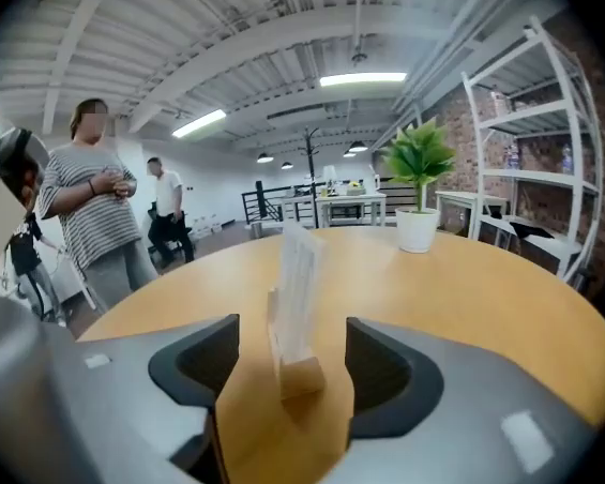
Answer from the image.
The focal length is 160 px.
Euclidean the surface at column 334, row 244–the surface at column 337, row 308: 28.6 centimeters.
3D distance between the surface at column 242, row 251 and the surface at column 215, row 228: 519.3 centimeters.
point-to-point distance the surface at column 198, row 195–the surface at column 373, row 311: 544.4 centimeters.
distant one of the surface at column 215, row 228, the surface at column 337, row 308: The surface at column 215, row 228.
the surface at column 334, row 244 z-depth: 49.6 centimeters.
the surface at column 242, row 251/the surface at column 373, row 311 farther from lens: The surface at column 242, row 251.
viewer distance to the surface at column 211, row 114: 211.2 centimeters.
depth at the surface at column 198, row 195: 429.2 centimeters.
